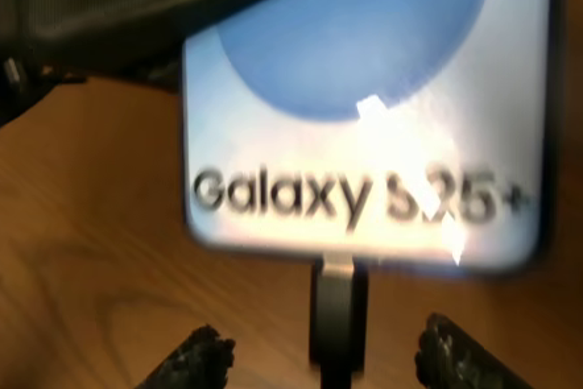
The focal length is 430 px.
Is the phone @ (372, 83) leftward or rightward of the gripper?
right
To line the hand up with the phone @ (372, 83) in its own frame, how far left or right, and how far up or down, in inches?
right: 0.5 inches and up: 2.3 inches
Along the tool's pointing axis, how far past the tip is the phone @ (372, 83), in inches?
0.4 inches
